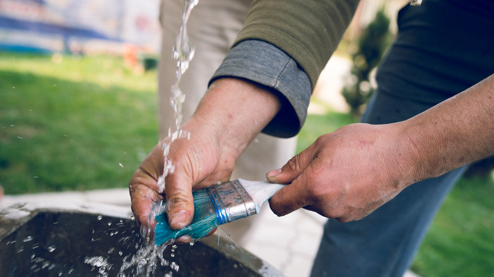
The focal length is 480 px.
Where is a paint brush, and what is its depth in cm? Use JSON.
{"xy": [218, 208], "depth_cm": 45.7}
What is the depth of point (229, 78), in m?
0.56
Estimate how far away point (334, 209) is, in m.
0.47
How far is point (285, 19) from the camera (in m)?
0.56
